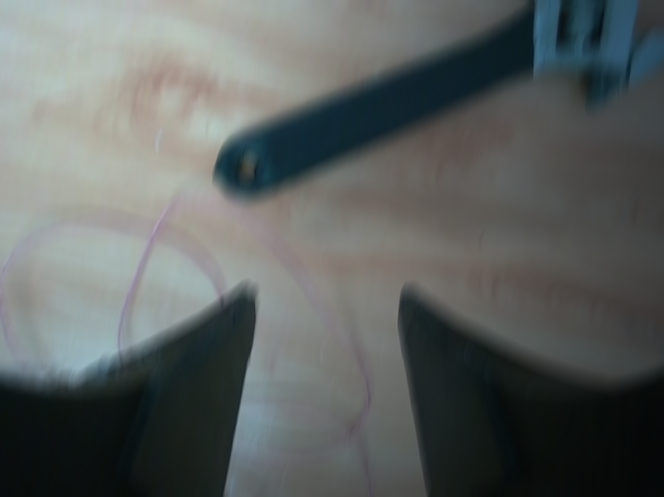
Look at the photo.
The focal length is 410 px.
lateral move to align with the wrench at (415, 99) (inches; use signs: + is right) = +1.5
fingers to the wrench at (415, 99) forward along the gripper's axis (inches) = 2.4
